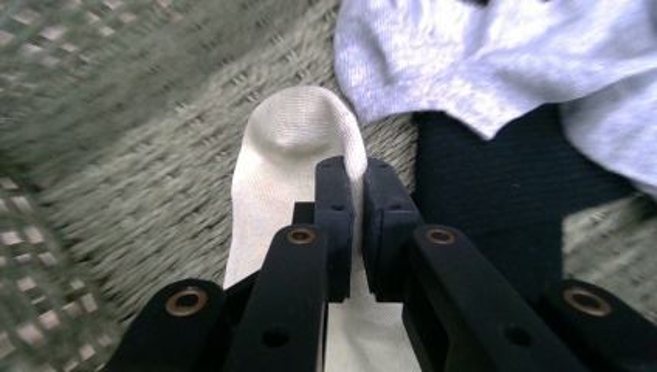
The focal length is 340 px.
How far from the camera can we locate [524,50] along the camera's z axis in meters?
0.128

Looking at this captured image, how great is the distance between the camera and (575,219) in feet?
0.526

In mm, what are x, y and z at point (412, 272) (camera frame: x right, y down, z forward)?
(21, 21, 82)

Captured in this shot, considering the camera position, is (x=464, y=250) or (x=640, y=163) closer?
(x=464, y=250)

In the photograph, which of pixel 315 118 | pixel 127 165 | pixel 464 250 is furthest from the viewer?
pixel 127 165

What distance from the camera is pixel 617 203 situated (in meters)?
0.161

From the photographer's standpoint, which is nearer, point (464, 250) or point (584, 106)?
point (464, 250)

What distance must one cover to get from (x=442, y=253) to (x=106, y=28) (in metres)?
0.162

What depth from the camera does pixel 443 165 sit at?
14.3cm

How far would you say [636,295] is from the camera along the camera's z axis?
0.526 feet

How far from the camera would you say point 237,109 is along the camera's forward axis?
15.6 centimetres

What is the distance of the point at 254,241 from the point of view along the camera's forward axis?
0.475 ft

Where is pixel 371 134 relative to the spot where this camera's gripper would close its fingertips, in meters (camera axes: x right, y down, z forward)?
(0.010, -0.026, 0.047)

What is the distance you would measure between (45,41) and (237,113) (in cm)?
7.7

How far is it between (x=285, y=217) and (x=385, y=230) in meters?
0.069

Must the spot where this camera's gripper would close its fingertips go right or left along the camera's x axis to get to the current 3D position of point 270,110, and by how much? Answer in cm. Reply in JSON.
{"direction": "left", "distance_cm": 3.3}

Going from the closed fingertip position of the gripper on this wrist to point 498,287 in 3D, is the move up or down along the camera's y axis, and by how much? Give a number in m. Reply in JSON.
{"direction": "down", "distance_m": 0.016}

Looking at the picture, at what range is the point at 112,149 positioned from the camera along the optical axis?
15.3 cm

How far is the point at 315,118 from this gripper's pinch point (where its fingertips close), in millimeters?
37

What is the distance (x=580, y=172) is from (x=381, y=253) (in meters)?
0.117

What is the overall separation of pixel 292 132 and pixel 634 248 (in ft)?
0.565

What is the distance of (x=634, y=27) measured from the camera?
14.0 cm

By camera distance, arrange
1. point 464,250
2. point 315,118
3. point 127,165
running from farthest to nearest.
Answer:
point 127,165, point 315,118, point 464,250

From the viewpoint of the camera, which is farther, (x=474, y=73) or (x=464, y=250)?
(x=474, y=73)

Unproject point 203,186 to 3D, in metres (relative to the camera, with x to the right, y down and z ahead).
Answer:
(-0.058, 0.000, 0.155)

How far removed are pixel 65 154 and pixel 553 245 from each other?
8.80 inches

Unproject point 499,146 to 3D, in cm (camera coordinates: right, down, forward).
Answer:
(7.3, -1.7, 14.2)
